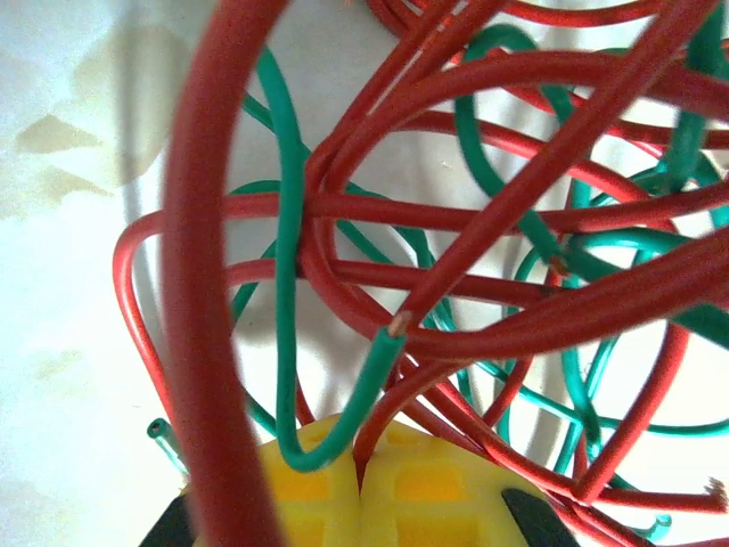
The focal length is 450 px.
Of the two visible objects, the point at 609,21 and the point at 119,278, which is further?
the point at 609,21

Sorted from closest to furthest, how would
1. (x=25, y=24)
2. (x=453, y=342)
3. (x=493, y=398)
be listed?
(x=453, y=342), (x=25, y=24), (x=493, y=398)

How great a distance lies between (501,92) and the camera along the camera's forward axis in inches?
4.63

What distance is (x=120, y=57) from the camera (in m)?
0.095

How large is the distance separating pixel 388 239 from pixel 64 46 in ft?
0.266

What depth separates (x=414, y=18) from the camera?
10.6 centimetres

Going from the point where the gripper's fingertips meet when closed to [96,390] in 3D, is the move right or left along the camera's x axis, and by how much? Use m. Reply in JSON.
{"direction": "left", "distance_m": 0.056}

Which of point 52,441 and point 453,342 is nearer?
point 453,342

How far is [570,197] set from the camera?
4.65 inches

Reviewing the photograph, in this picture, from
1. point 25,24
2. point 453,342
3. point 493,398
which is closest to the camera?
point 453,342

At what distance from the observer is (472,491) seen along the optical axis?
6.3cm

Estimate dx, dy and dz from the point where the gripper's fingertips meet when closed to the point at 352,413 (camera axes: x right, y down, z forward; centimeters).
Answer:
(-0.1, -1.6, -3.5)

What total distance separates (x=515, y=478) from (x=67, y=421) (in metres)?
0.089

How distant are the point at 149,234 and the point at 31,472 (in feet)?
0.181

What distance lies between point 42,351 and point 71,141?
4.4 cm

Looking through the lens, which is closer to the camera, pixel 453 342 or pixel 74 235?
pixel 453 342

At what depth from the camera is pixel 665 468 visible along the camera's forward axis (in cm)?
13.3

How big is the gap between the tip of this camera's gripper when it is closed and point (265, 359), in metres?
0.028

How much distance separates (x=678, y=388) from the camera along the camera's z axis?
0.437ft

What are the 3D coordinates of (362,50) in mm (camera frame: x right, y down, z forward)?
(1, -55, 108)

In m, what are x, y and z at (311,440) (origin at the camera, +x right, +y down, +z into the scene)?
(-0.008, 0.028, 0.077)

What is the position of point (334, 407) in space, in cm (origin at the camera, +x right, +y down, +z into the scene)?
(-0.5, 3.1, 10.8)

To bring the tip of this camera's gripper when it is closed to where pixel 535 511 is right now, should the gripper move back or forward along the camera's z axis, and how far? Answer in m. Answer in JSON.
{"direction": "back", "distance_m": 0.035}

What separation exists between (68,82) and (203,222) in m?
0.080

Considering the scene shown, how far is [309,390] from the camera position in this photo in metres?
0.106

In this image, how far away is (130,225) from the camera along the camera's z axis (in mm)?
94

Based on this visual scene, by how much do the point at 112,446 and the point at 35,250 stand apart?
0.044 meters
